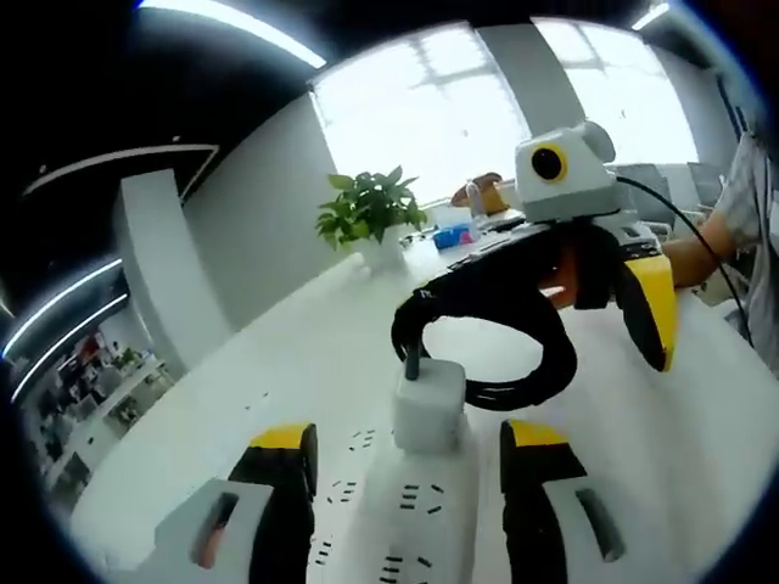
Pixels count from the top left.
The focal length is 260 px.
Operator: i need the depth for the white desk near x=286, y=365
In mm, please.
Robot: The depth is 404 mm.
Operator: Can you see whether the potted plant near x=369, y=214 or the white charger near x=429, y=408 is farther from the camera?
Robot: The potted plant is deeper.
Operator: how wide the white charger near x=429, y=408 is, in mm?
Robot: Maybe 36 mm.
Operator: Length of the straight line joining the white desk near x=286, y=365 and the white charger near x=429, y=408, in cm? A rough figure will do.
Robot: About 36 cm, straight-line.
